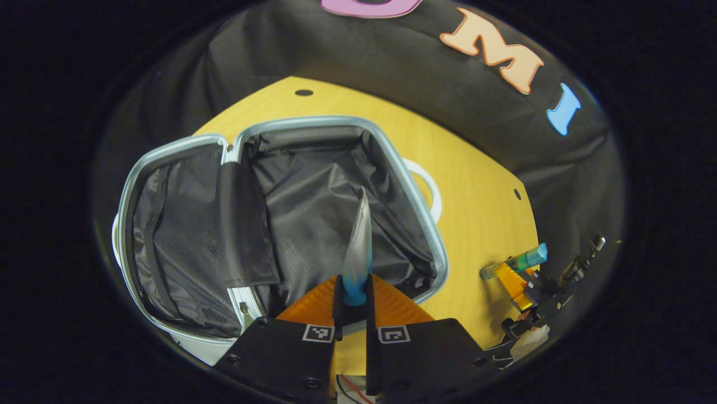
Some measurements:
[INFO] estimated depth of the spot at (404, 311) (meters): 0.082
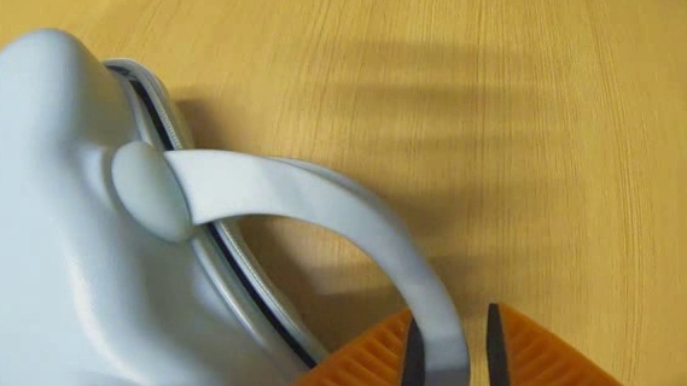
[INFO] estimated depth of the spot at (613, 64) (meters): 0.276
